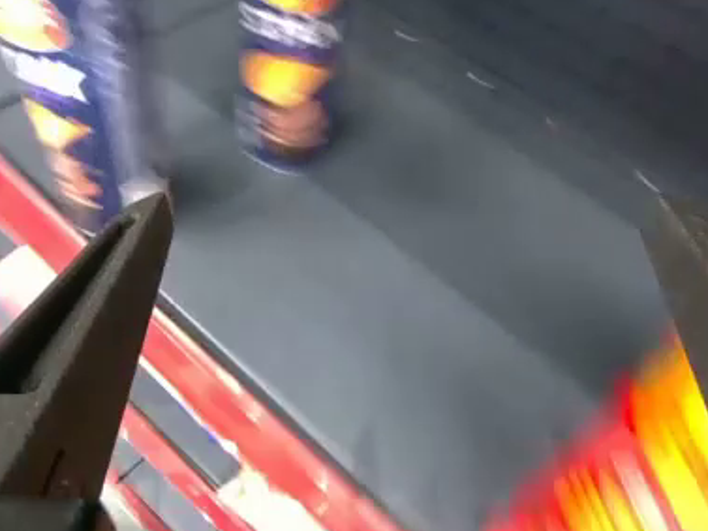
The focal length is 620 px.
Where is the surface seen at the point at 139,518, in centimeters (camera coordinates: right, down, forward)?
(-38.3, 45.2, 112.1)

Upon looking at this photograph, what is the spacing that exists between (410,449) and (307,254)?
0.145m

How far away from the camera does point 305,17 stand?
0.352 metres

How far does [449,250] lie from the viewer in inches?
17.21

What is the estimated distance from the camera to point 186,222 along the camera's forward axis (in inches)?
16.51

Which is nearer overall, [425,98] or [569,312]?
[569,312]

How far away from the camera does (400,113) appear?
0.517m

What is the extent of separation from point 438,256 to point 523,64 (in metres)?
0.168

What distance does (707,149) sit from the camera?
0.416 meters

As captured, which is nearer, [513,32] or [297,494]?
[297,494]

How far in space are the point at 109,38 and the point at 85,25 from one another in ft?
0.041

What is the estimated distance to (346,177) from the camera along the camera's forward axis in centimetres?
46.5

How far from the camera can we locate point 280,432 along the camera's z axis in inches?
13.67

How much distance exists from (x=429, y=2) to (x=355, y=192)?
0.171m

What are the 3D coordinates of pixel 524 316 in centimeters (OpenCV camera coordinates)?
(11.4, 3.4, 41.4)

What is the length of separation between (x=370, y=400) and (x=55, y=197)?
25.5 centimetres

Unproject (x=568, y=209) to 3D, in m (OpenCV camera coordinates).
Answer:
(0.167, -0.044, 0.480)

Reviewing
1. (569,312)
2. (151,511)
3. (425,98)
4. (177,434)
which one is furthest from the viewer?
(151,511)

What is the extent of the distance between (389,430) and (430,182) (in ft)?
0.663

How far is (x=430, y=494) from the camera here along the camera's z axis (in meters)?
0.337

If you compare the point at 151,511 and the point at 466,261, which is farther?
the point at 151,511

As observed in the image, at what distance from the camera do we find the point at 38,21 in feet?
0.871

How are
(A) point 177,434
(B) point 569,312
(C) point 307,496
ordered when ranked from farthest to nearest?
(A) point 177,434, (B) point 569,312, (C) point 307,496
